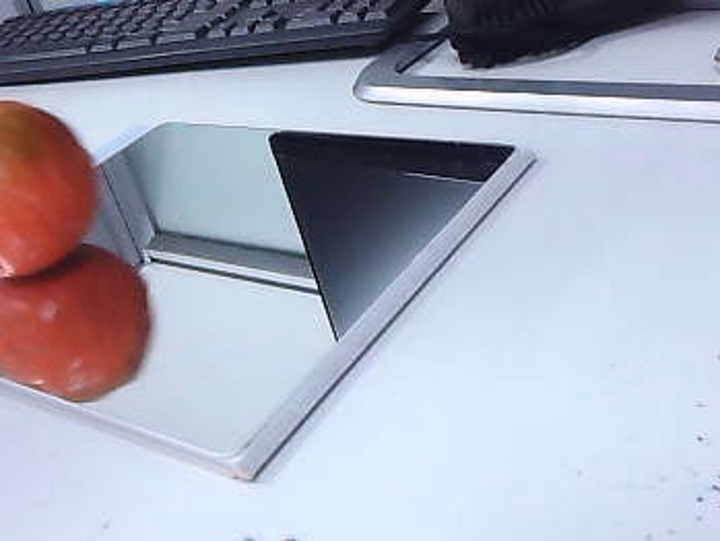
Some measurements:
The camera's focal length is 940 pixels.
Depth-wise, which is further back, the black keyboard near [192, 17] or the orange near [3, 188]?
The black keyboard.

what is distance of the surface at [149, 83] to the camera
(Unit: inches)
24.7 in.

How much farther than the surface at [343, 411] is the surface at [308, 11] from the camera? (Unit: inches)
11.8 in.

